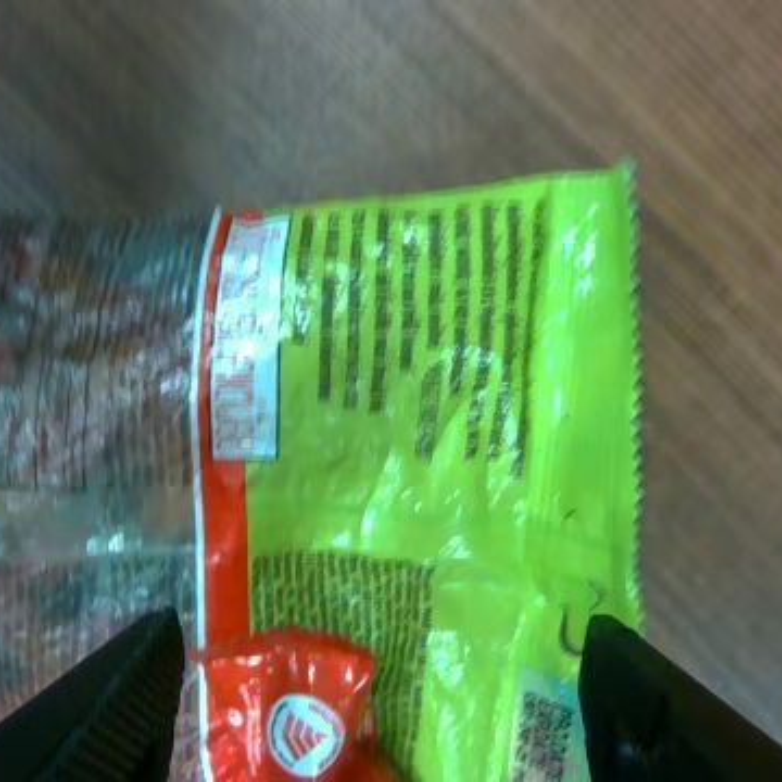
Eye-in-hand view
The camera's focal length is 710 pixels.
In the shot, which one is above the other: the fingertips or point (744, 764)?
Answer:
The fingertips.
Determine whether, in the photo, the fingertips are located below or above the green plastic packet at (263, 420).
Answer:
Below.
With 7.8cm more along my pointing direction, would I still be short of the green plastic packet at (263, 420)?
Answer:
No.
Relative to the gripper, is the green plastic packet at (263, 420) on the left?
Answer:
Yes.
